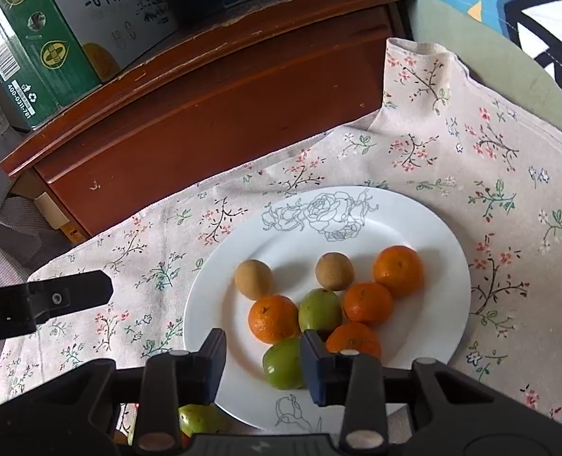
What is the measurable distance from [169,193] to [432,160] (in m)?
0.29

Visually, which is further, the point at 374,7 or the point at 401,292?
the point at 374,7

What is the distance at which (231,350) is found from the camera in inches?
9.02

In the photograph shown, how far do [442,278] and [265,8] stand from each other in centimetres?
26.1

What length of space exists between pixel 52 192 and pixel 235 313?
0.30 metres

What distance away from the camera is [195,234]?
1.138 feet

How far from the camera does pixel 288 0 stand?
10.56 inches

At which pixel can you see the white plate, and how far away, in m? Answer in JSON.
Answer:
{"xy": [431, 229], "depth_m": 0.239}

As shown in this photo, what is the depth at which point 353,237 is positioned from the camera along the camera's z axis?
0.886 feet

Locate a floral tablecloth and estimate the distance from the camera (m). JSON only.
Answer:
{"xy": [526, 200], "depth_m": 0.213}

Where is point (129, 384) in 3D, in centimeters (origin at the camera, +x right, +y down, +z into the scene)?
(-4.0, 4.1, 8.1)

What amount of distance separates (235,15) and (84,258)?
33.7 cm

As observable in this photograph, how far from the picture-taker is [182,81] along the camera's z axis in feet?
1.03

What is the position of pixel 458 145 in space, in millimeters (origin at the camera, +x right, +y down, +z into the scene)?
(161, -77, 287)

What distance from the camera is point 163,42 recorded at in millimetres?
386

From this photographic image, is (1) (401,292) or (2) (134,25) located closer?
(1) (401,292)

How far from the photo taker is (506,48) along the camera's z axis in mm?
174

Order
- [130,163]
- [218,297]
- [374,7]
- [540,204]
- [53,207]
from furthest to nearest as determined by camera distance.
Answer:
[53,207] → [130,163] → [374,7] → [218,297] → [540,204]

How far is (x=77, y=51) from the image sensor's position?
26.5 cm
